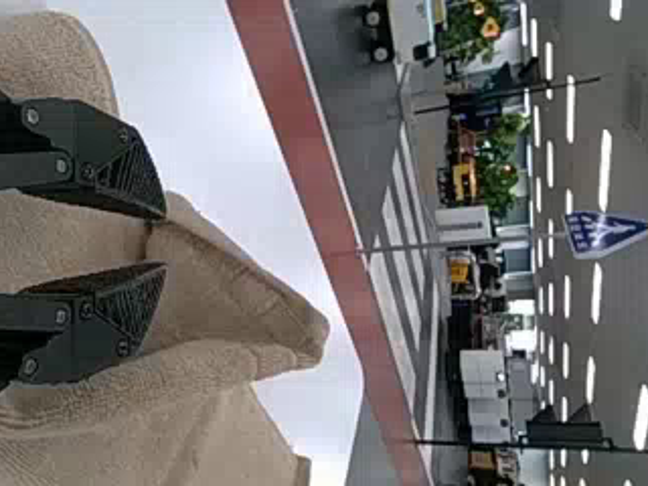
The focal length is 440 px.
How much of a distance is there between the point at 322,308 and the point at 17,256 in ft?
1.36

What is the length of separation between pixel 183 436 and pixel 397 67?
7.03 metres

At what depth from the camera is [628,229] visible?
9.458ft

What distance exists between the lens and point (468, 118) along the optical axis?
11.88 meters

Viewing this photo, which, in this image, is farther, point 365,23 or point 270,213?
point 365,23

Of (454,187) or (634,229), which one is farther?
(454,187)

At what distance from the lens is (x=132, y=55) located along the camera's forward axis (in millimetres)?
313

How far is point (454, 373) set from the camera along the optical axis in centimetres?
850.5

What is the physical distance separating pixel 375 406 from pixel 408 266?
2357 millimetres

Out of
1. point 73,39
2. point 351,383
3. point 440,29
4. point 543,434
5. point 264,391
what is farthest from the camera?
point 440,29

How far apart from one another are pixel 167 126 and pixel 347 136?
3530mm

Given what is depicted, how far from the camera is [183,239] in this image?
1.007 feet

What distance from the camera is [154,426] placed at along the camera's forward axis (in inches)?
11.96

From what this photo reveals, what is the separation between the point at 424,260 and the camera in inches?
279.59

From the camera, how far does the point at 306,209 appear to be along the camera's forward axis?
273.8 centimetres

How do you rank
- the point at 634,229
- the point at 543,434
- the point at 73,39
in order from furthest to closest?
the point at 543,434, the point at 634,229, the point at 73,39

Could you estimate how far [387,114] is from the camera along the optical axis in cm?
555.2

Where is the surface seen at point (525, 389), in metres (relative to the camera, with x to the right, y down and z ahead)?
(4.335, 3.164, 9.496)

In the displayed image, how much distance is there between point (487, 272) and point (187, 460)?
1048.0 centimetres

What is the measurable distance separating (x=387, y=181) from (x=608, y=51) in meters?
3.48

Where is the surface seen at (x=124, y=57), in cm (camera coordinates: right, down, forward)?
(-14.2, -13.2, 30.6)

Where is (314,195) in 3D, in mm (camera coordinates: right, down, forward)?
(-61, -313, 2891)

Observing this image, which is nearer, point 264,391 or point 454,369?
point 264,391
